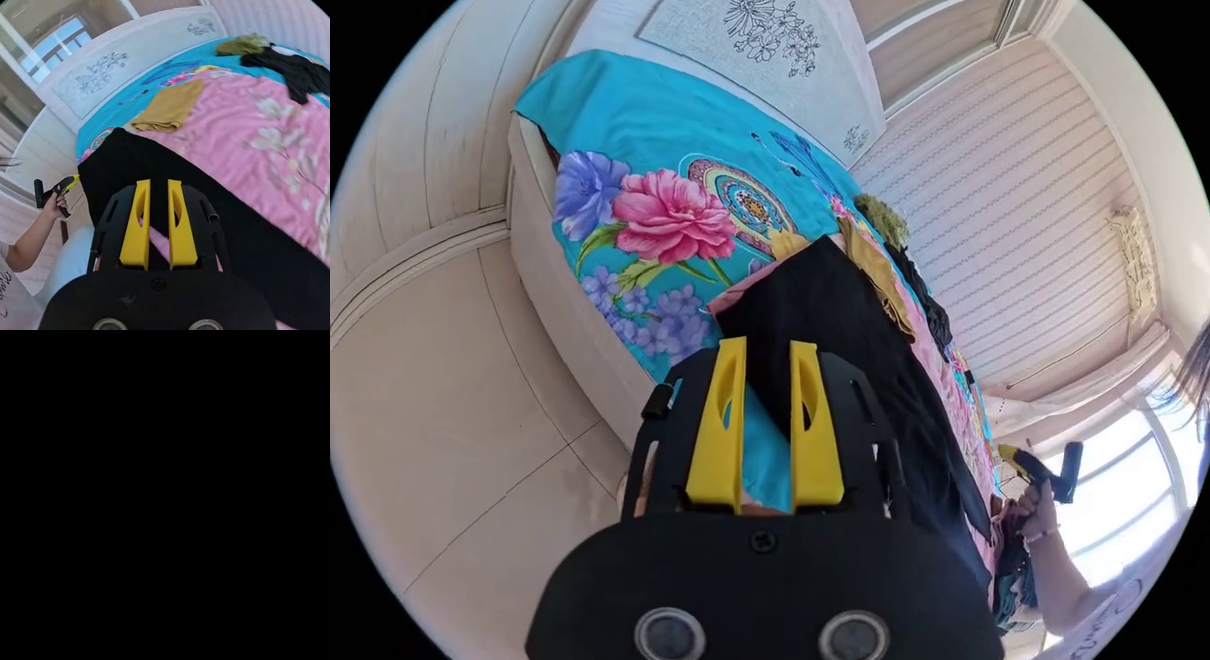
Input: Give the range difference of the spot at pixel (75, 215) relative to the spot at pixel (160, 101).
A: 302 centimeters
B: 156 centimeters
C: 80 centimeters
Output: C: 80 centimeters
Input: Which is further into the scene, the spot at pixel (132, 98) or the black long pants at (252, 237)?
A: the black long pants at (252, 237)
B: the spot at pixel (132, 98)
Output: B: the spot at pixel (132, 98)
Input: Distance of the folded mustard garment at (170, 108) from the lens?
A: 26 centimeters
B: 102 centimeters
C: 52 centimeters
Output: C: 52 centimeters
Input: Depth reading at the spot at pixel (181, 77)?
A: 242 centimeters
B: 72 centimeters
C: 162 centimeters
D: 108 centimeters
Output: B: 72 centimeters
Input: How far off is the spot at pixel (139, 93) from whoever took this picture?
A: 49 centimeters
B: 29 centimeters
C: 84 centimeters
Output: C: 84 centimeters
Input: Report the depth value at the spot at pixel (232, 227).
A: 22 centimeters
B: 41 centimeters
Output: A: 22 centimeters
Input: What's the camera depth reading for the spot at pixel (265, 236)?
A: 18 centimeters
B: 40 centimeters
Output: A: 18 centimeters
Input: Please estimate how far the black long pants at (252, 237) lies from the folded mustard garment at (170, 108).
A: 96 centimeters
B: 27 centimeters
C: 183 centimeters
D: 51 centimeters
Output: D: 51 centimeters
